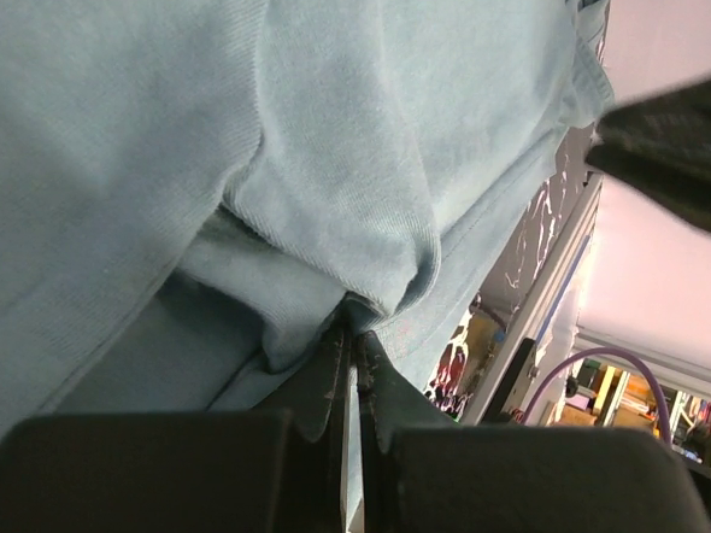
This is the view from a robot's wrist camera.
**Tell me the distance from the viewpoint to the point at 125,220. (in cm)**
Roughly 8.0 centimetres.

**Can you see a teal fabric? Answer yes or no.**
yes

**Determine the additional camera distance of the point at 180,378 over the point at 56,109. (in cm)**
Close to 3.5 centimetres.

